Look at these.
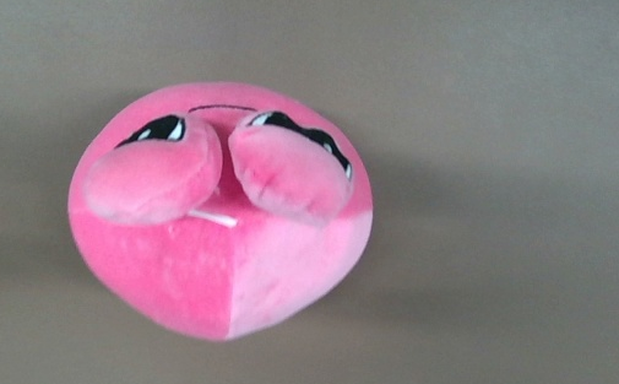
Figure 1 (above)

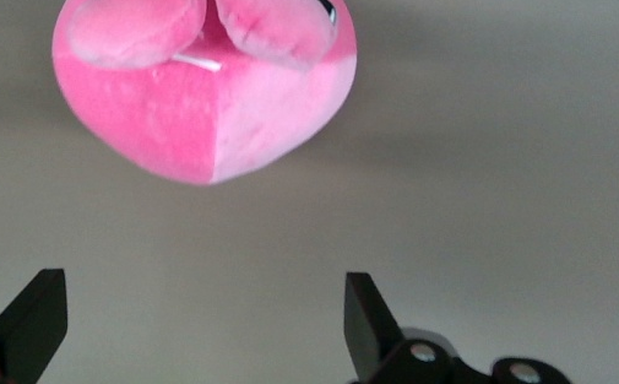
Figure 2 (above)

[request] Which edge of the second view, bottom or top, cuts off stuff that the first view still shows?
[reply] top
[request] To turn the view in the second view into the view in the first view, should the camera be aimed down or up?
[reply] up
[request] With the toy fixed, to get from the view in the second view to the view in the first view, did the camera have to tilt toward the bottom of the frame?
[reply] no
